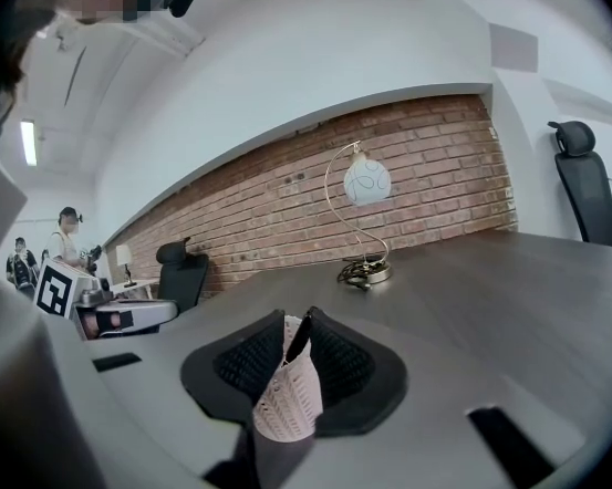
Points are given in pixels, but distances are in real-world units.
spatial distance point (294, 289) to point (156, 311) - 41.8 centimeters
spatial distance point (170, 135) to point (392, 243) - 164.2 centimeters
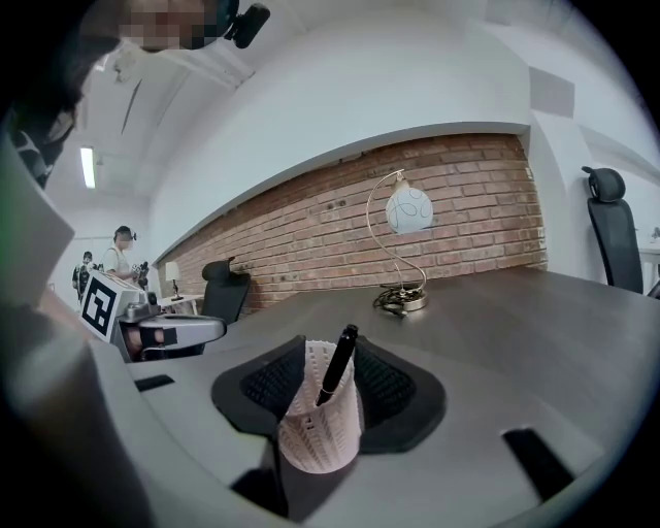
spatial distance point (220, 172) to point (380, 335) - 146.8 centimeters
spatial distance point (442, 175) to point (250, 162) - 110.8 centimeters
